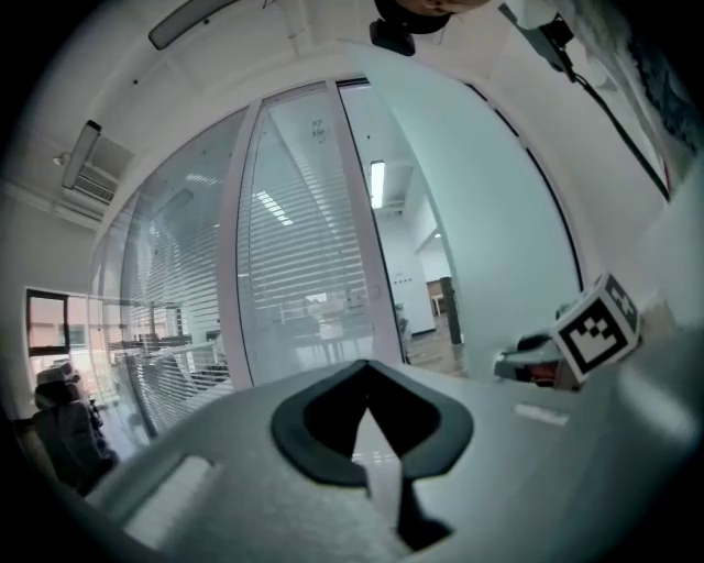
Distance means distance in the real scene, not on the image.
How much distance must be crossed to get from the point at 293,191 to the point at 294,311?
14.10 inches

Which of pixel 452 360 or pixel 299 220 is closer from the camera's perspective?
pixel 299 220

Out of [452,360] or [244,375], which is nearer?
[244,375]

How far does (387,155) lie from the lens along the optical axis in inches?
95.72

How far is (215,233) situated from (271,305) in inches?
12.86

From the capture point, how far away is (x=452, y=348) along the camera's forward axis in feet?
7.712

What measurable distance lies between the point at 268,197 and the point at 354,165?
288 mm

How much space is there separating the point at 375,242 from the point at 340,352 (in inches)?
11.49

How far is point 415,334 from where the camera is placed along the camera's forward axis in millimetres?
3544

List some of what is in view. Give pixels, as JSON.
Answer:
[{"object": "door", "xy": [473, 254]}]

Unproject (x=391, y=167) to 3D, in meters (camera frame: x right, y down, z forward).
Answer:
(0.600, -2.019, 2.686)

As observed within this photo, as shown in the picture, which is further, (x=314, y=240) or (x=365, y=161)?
(x=365, y=161)

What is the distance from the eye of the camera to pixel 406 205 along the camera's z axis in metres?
3.562

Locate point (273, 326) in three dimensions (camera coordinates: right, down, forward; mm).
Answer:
(-225, 129, 401)

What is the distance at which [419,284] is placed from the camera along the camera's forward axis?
3.709 m

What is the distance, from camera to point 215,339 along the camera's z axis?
1.266ft

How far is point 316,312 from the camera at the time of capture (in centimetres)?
40.5

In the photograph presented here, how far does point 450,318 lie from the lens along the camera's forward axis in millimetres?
2593
